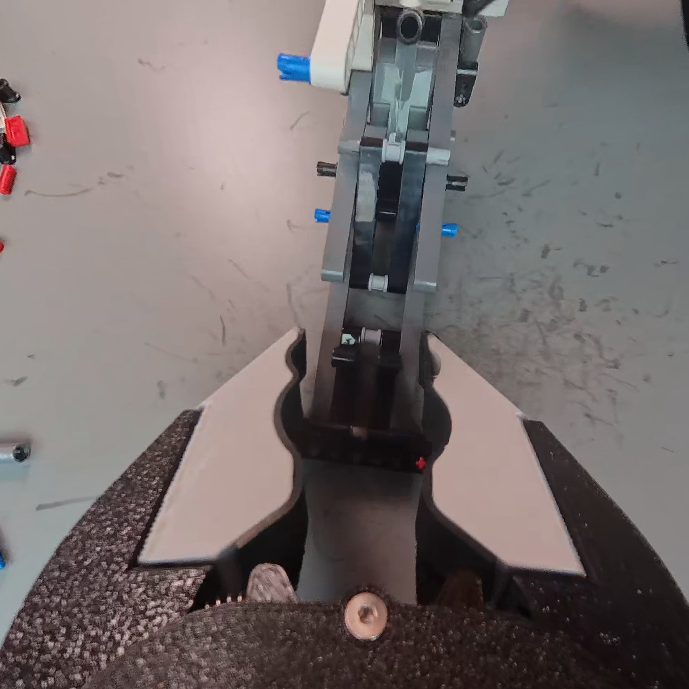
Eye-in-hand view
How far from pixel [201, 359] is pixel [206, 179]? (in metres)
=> about 0.096 m
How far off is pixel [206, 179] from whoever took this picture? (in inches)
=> about 7.9 in
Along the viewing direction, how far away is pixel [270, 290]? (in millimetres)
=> about 178 mm
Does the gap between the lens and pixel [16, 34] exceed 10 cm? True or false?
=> true
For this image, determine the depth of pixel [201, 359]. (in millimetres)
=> about 167 mm
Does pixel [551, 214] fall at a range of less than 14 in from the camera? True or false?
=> true
